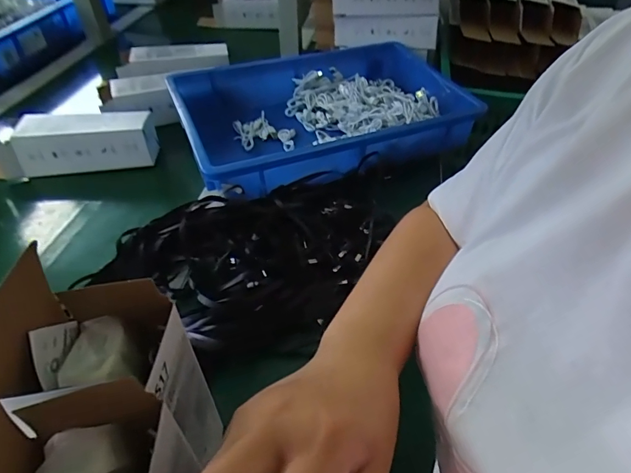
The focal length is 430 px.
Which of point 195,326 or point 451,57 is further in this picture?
point 451,57

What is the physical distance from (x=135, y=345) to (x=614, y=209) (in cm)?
27.1

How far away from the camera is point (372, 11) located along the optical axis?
2.602 feet

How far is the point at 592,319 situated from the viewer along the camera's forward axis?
0.184 metres

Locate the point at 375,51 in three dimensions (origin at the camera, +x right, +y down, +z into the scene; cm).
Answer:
(11.5, -34.9, 79.5)

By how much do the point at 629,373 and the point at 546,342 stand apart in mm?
38

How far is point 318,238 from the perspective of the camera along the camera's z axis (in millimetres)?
521

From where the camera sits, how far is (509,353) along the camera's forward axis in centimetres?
20.7

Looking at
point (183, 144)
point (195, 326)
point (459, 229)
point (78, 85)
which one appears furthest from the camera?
point (78, 85)

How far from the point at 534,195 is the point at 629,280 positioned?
0.070 metres

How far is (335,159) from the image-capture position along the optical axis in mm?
577

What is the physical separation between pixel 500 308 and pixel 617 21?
18.0cm

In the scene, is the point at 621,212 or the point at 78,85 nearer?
the point at 621,212

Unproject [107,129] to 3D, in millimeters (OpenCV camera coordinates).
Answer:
(-291, -151, 626)

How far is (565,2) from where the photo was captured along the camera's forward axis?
830mm

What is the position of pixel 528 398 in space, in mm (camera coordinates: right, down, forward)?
(98, 75, 189)

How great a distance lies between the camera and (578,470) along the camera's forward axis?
6.18 inches

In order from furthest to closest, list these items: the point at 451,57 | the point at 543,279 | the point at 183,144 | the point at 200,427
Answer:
the point at 451,57
the point at 183,144
the point at 200,427
the point at 543,279

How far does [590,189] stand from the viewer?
0.663 ft

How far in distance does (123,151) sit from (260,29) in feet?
2.149

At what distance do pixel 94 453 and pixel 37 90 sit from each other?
85.6cm

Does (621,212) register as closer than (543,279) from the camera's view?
Yes

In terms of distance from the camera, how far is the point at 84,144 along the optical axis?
0.632 metres
